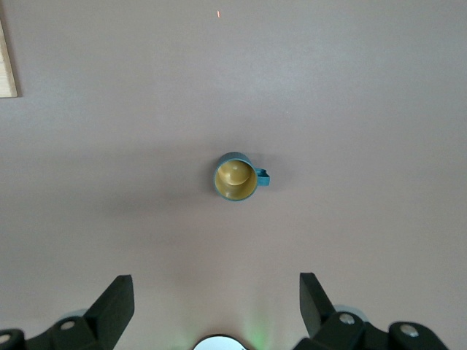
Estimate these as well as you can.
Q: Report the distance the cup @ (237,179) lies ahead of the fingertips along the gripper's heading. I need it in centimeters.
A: Roughly 43.9 centimeters.
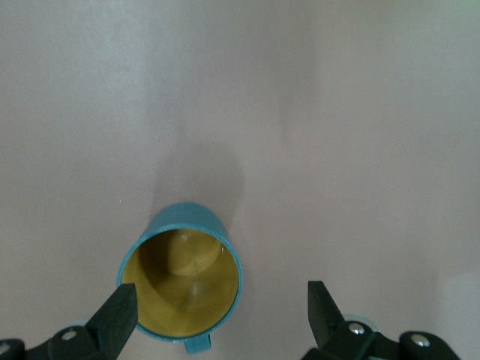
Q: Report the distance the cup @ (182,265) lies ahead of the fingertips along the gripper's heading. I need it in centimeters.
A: Roughly 11.1 centimeters.
